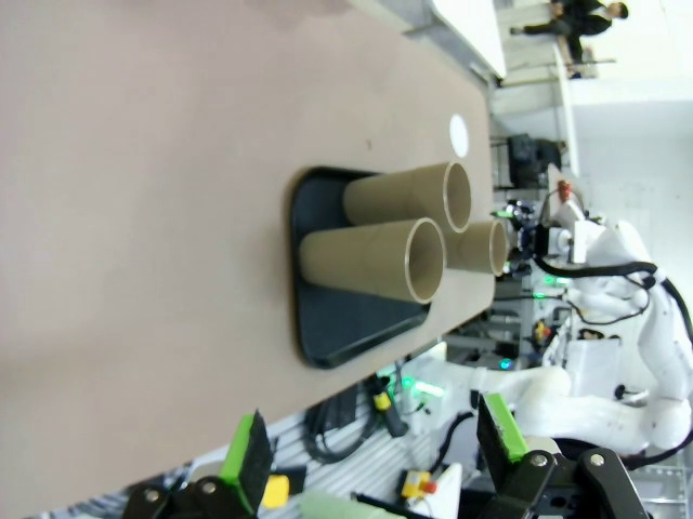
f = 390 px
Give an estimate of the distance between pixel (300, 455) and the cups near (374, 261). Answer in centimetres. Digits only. 48.6
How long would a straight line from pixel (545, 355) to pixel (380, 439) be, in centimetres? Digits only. 173.7
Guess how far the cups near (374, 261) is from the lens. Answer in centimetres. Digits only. 38.8
